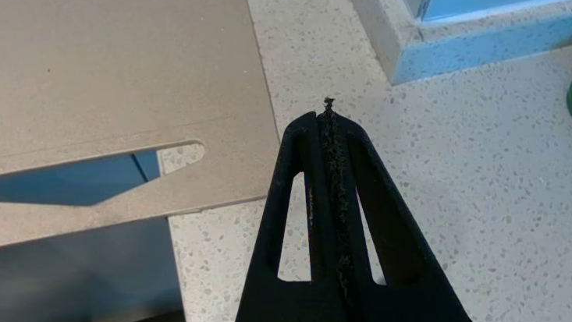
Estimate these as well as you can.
[request] what's the real distance point column 490, row 235 to point column 430, row 126
[A] 3.2 inches [B] 7.0 inches [C] 1.5 inches
[reply] [A] 3.2 inches
[request] Checking: how far is point column 186, row 178 from my camera right now?
[A] 3.2 inches [B] 6.4 inches [C] 12.7 inches
[reply] [C] 12.7 inches
[request] Is point column 53, row 95 nearer to the point the photo was taken from than point column 196, row 313?
[A] No [B] Yes
[reply] [A] No
[request] Estimate, in the real 3D scene, the distance from point column 53, row 95 to point column 23, row 320.
[A] 48.2 inches [B] 24.8 inches
[reply] [B] 24.8 inches
